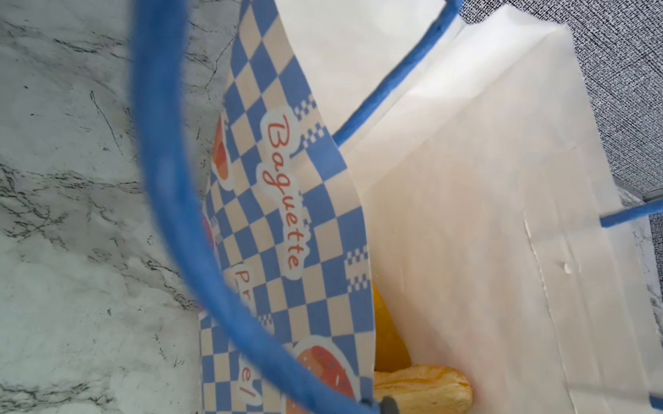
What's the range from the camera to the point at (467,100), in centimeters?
18.4 centimeters.
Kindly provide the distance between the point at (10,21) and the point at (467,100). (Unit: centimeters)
37.5 centimeters.
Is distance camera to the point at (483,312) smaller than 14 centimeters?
No.
